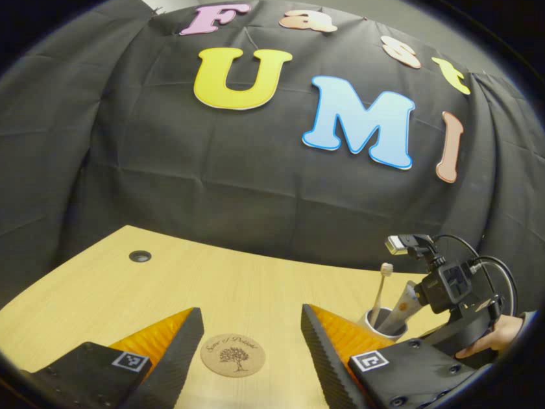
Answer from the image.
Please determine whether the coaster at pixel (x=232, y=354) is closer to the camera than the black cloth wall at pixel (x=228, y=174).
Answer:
yes
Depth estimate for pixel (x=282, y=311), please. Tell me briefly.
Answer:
The distance from the camera to pixel (x=282, y=311) is 37.6 centimetres.
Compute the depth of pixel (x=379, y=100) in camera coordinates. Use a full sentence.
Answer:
From the viewpoint of this photo, pixel (x=379, y=100) is 65.8 centimetres away.
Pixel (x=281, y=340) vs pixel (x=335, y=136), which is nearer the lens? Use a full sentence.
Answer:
Between pixel (x=281, y=340) and pixel (x=335, y=136), the one more in the foreground is pixel (x=281, y=340).
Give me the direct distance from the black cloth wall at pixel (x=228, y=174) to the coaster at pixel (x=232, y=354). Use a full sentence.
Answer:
Between the black cloth wall at pixel (x=228, y=174) and the coaster at pixel (x=232, y=354), the distance is 62.0 centimetres.
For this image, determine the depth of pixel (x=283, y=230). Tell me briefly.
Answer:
Measured from the camera, pixel (x=283, y=230) is 75.1 centimetres away.
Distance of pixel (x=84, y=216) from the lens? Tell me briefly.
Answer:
The depth of pixel (x=84, y=216) is 66.1 centimetres.
